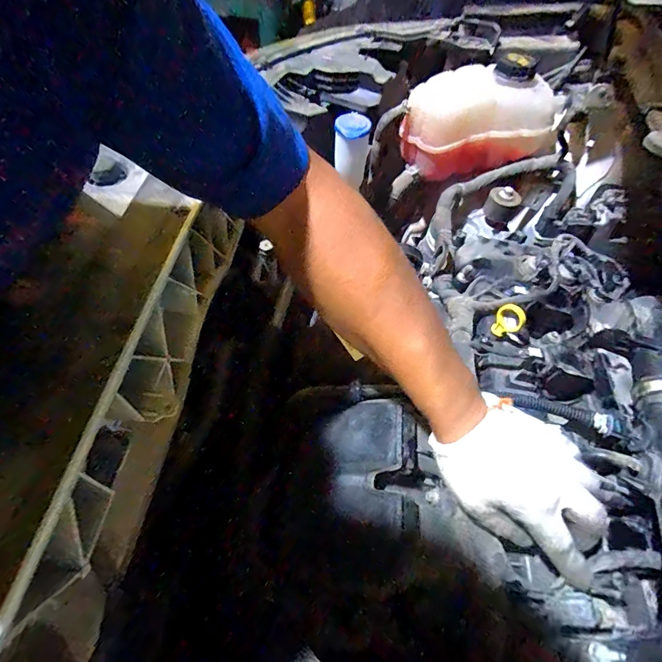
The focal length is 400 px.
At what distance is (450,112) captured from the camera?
0.659 meters

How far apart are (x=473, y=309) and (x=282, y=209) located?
306 millimetres

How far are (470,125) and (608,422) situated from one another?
49.9cm

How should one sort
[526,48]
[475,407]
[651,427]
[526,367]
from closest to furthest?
[475,407]
[651,427]
[526,367]
[526,48]

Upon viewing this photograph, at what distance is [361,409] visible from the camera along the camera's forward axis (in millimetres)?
426

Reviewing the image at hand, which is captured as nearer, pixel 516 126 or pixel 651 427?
pixel 651 427

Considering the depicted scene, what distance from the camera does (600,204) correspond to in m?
0.634

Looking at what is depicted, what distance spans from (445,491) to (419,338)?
204 mm

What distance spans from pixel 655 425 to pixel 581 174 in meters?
0.435

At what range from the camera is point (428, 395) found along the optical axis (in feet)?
1.058

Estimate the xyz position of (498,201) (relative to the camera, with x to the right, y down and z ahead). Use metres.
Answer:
(0.260, -0.201, 0.621)

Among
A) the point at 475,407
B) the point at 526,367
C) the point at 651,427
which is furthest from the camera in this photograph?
the point at 526,367

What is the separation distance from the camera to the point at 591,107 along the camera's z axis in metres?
0.587

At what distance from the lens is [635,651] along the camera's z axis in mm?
299

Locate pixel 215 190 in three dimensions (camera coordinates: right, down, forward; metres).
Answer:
(-0.098, -0.120, 0.341)

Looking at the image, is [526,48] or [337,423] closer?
[337,423]

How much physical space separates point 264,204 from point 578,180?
570 mm

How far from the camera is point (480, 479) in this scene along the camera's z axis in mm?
314

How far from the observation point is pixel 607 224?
635mm

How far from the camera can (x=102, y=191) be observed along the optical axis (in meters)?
0.478

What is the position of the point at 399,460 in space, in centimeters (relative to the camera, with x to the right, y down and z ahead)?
(6.7, 12.6, 39.0)

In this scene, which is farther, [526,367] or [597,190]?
[597,190]

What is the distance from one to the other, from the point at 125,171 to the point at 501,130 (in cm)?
55.9
